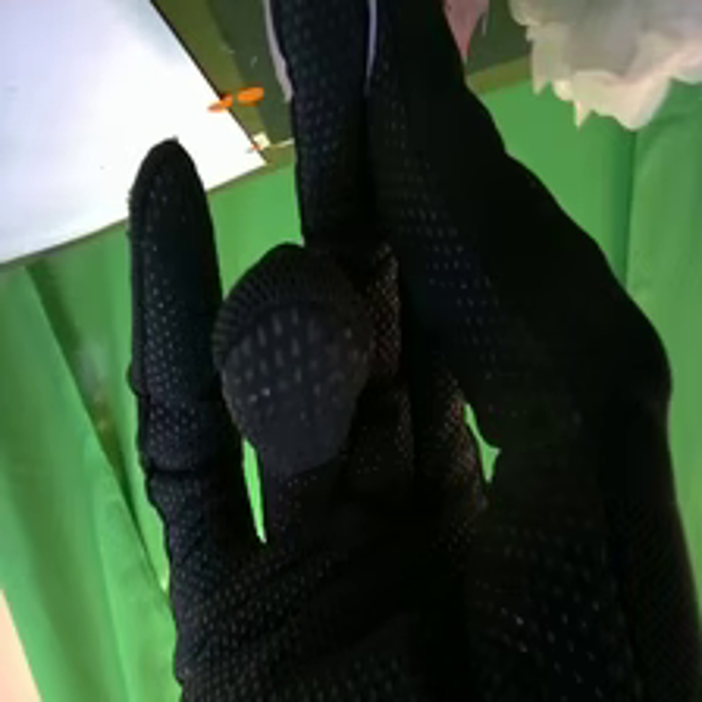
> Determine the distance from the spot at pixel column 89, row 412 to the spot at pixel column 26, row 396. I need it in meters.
About 0.11 metres
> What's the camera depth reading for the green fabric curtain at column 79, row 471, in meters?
About 0.72 metres
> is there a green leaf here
Nope
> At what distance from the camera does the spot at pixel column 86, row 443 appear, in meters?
About 0.72 metres
